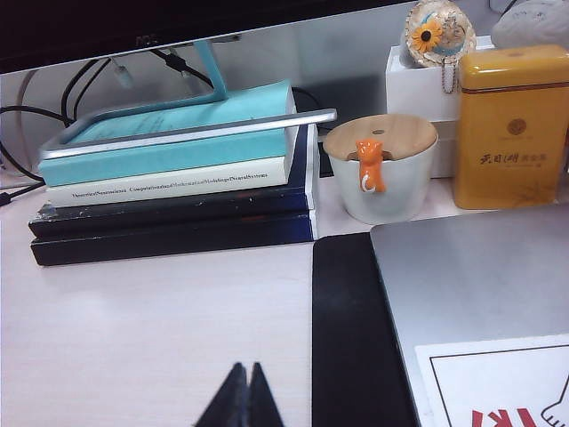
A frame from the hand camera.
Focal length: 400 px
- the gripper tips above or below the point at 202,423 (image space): above
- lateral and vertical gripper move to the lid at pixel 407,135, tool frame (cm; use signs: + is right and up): 11, -5
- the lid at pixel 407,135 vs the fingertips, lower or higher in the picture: higher
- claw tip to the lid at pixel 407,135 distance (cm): 31
